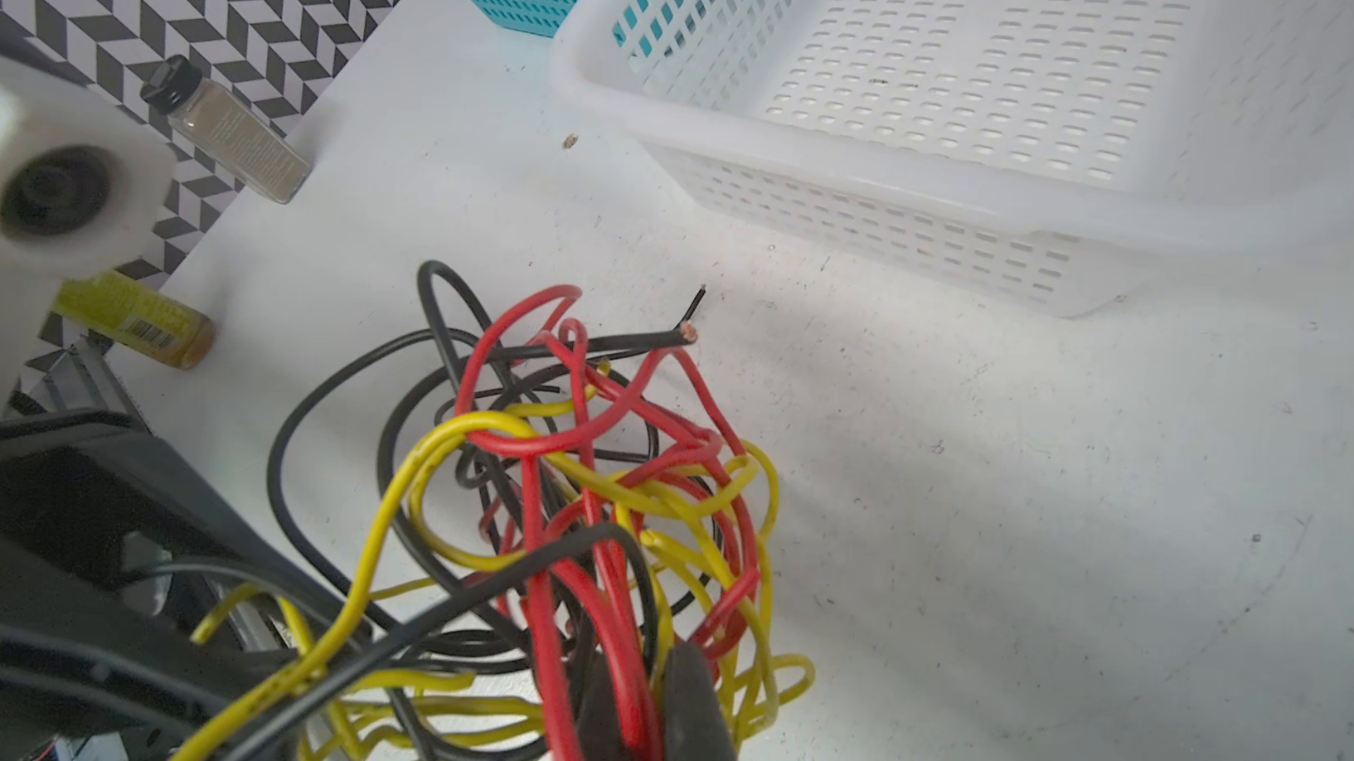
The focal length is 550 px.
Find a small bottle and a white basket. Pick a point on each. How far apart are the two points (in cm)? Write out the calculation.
Small bottle: at (141, 317), depth ≈ 41.6 cm
White basket: at (1020, 72), depth ≈ 28.0 cm
Offset across the image ≈ 57.0 cm
Depth offset = 41.6 − 28.0 = 13.6 cm
Total distance = √(offset across the image² + depth offset²) = √(57.0² + 13.6²) = 58.6 cm
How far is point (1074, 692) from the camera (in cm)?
17.8
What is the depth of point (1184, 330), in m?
0.209
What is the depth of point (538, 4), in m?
0.404
